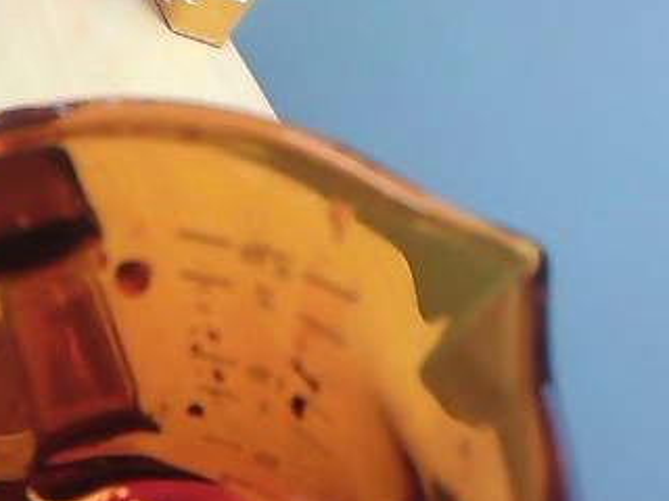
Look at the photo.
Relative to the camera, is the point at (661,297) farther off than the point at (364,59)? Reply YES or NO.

NO

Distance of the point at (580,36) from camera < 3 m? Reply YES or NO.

YES

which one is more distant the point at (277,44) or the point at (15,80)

the point at (277,44)

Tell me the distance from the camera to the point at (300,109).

2.40 m

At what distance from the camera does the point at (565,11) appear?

1.89 m

